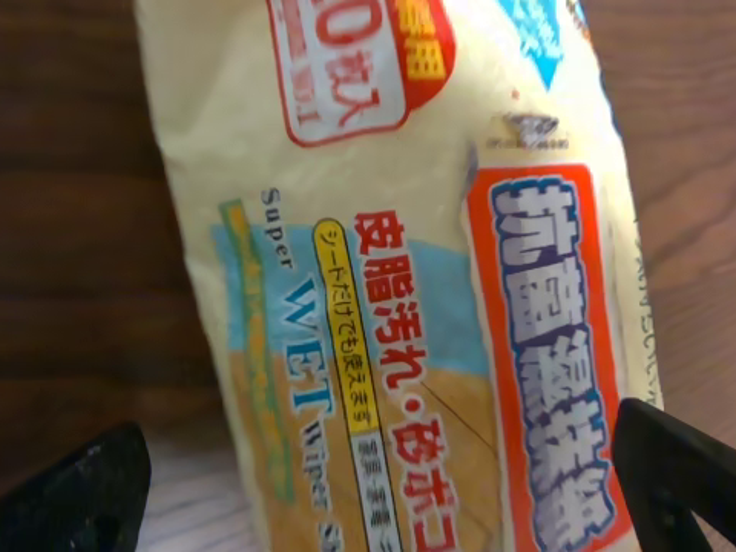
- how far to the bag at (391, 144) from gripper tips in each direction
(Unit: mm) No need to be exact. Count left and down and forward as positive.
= -4, -57, 10
